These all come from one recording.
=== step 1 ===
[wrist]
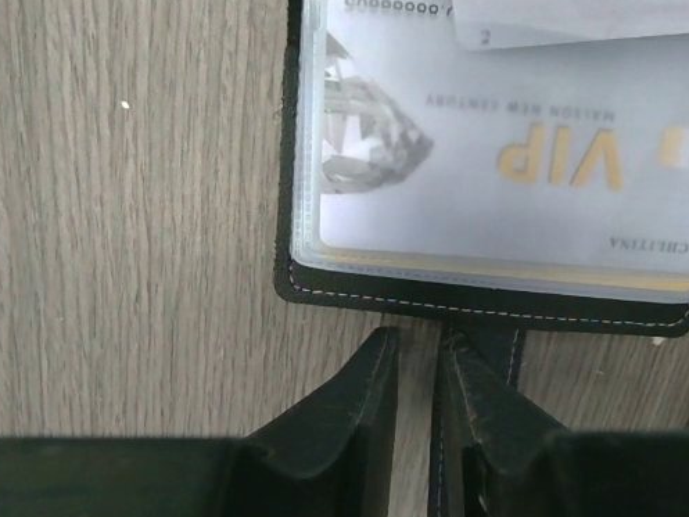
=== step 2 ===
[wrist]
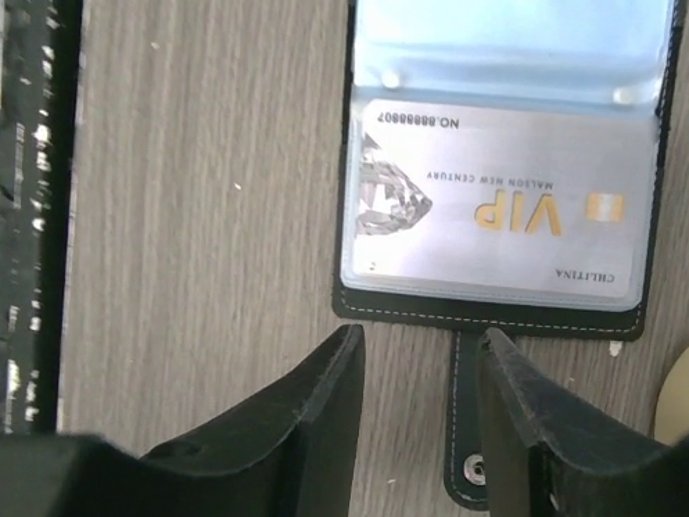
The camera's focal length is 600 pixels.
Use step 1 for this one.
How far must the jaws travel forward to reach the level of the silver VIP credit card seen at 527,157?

0.6 inches

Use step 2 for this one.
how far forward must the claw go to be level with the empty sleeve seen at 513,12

3.6 inches

